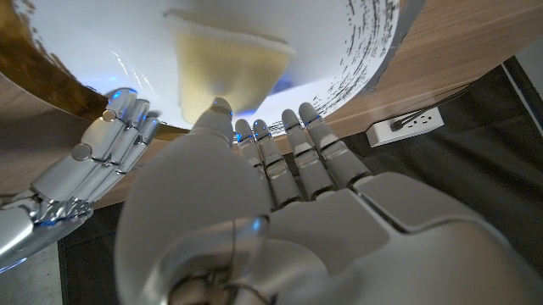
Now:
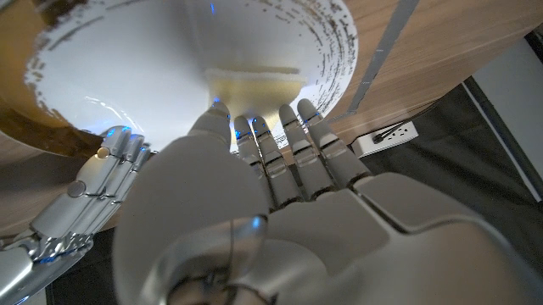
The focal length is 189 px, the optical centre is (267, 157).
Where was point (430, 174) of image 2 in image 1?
[453, 168]
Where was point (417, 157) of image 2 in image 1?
[441, 149]
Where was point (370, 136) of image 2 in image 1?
[388, 123]
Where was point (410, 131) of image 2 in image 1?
[434, 119]
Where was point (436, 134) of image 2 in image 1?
[465, 124]
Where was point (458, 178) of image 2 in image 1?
[486, 174]
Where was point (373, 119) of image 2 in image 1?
[394, 102]
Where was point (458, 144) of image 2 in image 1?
[490, 137]
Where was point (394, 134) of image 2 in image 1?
[415, 121]
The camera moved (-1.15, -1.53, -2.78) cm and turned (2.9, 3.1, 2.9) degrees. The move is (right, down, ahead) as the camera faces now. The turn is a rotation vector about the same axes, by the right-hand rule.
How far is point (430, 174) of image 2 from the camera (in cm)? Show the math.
In image 1: (453, 168)
Lens distortion: small
Without the rotation = (453, 168) rotated by (-2.9, -3.1, -2.9) degrees = (435, 168)
Disparity in y = 168 - 174 = -6 px, too small to triangulate
Depth by eye ≈ 51.9 cm
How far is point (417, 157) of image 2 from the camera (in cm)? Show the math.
In image 1: (441, 149)
Lens distortion: small
Without the rotation = (441, 149) rotated by (-2.9, -3.1, -2.9) degrees = (422, 151)
Disparity in y = 151 - 157 = -6 px, too small to triangulate
Depth by eye ≈ 53.5 cm
